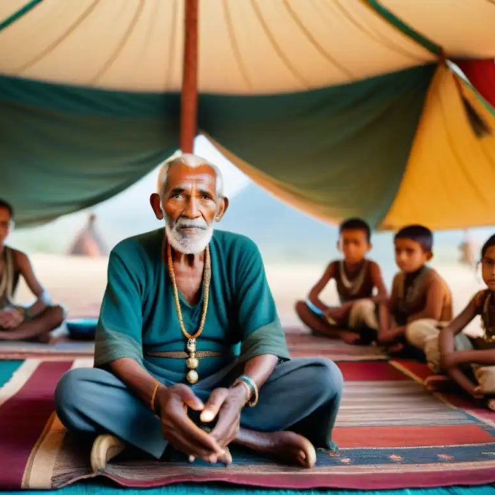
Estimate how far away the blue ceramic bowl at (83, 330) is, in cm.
462.1
